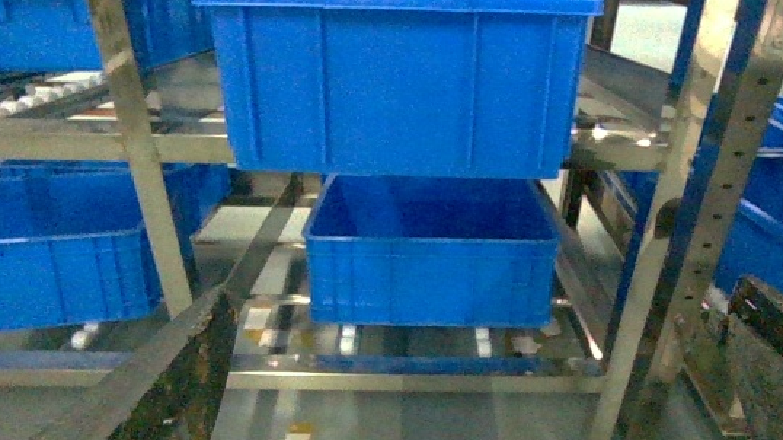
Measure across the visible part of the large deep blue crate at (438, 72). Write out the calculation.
Actual size ≈ 32.2 cm
Endpoints: (220, 68), (576, 76)
Size in the image = sqrt((576 - 220)^2 + (76 - 68)^2) = 356 px
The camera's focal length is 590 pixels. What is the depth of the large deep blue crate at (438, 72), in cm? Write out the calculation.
Depth = focal length * actual size / size in the image = 590 * 32.2 / 356 = 53.4 cm
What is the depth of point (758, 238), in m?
0.899
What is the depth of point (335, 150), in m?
0.557
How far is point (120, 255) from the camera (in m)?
0.947
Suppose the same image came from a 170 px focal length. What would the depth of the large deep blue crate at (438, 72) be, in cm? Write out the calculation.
Depth = focal length * actual size / size in the image = 170 * 32.2 / 356 = 15.4 cm
